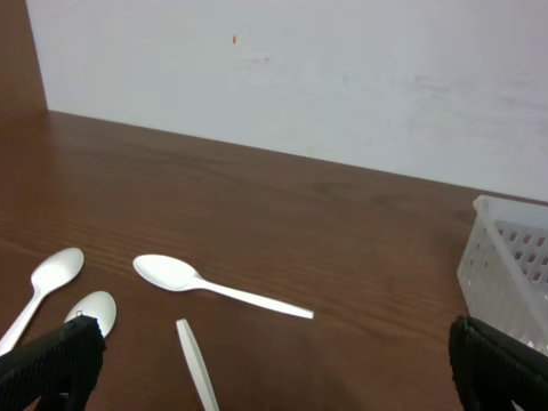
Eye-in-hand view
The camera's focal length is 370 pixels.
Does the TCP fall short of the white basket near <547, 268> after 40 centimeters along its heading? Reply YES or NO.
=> NO
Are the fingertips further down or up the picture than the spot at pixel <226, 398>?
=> up
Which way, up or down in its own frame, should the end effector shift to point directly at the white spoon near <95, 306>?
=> down
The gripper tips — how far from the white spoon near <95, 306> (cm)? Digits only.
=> 27
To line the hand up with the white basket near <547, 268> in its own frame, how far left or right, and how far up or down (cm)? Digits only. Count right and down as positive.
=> [29, 15]
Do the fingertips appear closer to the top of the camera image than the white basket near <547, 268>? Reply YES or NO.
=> NO
